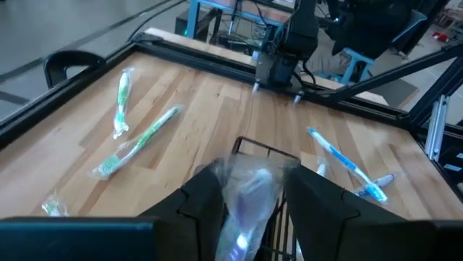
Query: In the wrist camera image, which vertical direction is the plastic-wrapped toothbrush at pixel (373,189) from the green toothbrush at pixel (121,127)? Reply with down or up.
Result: Down
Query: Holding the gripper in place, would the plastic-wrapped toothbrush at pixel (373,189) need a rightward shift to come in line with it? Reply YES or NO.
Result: NO
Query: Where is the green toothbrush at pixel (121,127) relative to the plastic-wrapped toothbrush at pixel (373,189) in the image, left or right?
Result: Left
